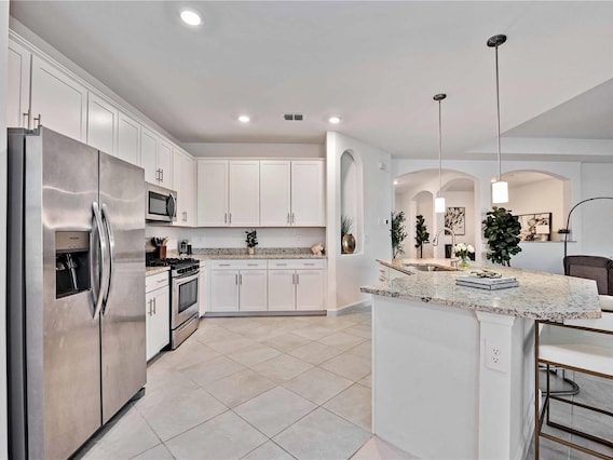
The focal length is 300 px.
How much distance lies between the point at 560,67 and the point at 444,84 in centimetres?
96

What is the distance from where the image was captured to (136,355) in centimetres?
229

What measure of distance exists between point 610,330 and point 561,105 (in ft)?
11.8

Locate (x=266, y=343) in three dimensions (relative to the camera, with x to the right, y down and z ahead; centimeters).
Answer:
(-45, 130, 341)

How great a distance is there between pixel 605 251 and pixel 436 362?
6.92 m

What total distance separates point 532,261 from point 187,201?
263 inches

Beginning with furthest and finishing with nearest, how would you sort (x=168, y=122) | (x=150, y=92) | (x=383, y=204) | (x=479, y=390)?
(x=383, y=204), (x=168, y=122), (x=150, y=92), (x=479, y=390)

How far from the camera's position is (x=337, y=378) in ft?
8.45

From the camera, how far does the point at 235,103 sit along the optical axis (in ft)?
11.4

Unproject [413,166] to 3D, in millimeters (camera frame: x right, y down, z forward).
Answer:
(2260, -1319, 6117)

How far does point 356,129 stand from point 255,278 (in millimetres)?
2645

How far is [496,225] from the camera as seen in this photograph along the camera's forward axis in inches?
156

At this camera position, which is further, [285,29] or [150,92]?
[150,92]

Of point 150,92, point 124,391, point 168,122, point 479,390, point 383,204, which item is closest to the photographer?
point 479,390

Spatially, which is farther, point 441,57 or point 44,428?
point 441,57

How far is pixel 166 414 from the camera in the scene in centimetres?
215

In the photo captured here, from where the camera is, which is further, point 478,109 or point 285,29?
point 478,109

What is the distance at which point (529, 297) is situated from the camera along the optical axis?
1514 mm

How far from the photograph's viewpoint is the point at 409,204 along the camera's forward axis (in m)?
10.6

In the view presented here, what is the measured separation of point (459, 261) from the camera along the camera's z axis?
3.18m

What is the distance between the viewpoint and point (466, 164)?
6027mm

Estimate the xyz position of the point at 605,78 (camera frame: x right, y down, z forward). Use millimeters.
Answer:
(2849, -1440, 2700)

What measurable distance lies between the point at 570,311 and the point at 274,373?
227 cm
